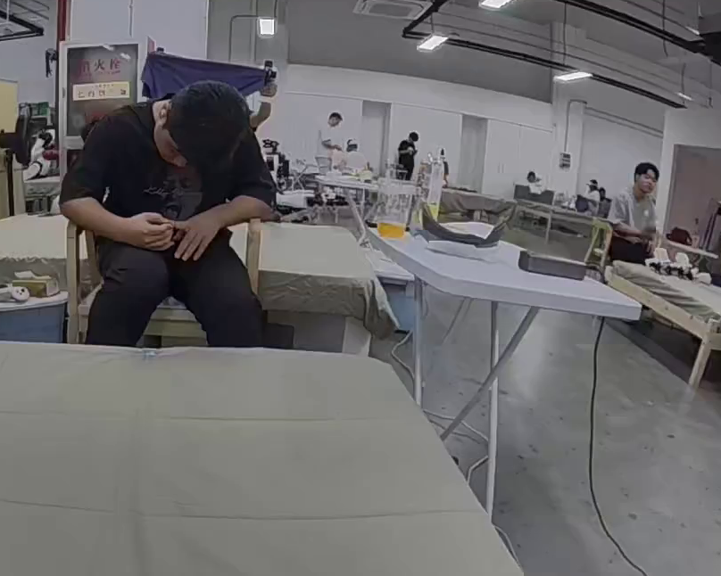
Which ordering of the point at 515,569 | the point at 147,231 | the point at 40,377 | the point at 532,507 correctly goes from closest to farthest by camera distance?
the point at 515,569, the point at 40,377, the point at 147,231, the point at 532,507

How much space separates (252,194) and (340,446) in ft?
3.03

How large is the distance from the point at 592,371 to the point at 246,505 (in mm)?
2635

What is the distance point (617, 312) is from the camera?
2.945ft

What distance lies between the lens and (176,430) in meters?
0.67

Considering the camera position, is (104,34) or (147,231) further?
(104,34)

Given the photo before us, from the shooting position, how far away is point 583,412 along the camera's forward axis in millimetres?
2208

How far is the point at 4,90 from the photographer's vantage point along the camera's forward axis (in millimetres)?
2693

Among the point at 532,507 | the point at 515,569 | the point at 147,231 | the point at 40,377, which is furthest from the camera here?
the point at 532,507

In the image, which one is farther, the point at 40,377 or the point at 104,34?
the point at 104,34

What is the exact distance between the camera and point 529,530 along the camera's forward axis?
1367 mm

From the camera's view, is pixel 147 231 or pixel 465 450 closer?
pixel 147 231

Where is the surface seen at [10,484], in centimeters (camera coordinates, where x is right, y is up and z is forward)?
(-40.8, -23.6, 47.0)

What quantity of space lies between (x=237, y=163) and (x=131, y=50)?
2607mm

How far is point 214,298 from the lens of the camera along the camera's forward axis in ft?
4.16

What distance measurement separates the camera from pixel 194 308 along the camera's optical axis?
4.236ft

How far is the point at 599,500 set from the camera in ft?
5.07

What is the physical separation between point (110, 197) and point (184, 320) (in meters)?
0.41

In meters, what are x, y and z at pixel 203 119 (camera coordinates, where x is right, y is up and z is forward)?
(-0.352, 0.410, 1.132)

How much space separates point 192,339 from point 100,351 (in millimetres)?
509

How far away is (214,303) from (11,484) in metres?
0.82

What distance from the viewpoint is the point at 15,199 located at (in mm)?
2870

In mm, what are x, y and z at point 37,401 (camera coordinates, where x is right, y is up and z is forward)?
(-496, -175, 662)
